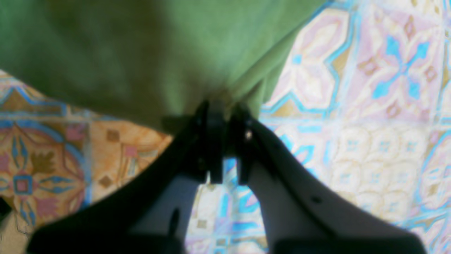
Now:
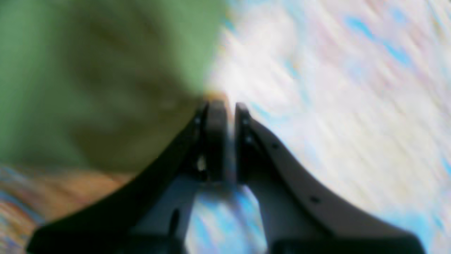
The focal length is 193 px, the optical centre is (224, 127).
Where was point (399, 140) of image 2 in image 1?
[384, 162]
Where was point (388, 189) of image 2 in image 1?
[365, 195]
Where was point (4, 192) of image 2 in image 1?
[45, 119]
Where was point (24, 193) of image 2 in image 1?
[68, 126]
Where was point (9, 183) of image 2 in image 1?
[54, 113]
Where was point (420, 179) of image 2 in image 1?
[388, 194]
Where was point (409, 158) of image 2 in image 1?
[387, 177]
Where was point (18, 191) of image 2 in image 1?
[61, 122]
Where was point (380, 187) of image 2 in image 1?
[360, 193]
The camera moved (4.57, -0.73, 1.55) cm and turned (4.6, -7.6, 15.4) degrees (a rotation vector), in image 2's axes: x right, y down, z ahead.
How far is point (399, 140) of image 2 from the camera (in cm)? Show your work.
Match in image 1: (384, 162)
Lens distortion: small
Corrected for the turn = (384, 162) rotated by (-4.6, 7.6, -15.4) degrees = (441, 130)
Disparity in x = 441 − 399 = 42 px
Pixels from centre = 441 − 224 = 217 px
Depth = (focal length × move right − pixels from centre × move ahead) / disparity = (193 × 4.57 − 217 × 1.55) / 42 = (882.01 − 336.35) / 42 = 545.66 / 42 = 13.0 cm
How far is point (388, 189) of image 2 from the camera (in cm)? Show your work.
Match in image 1: (365, 195)
Lens distortion: small
Corrected for the turn = (365, 195) rotated by (-4.6, 7.6, -15.4) degrees = (431, 172)
Disparity in x = 431 − 388 = 43 px
Pixels from centre = 431 − 224 = 207 px
Depth = (focal length × move right − pixels from centre × move ahead) / disparity = (193 × 4.57 − 207 × 1.55) / 43 = (882.01 − 320.85) / 43 = 561.16 / 43 = 13.1 cm
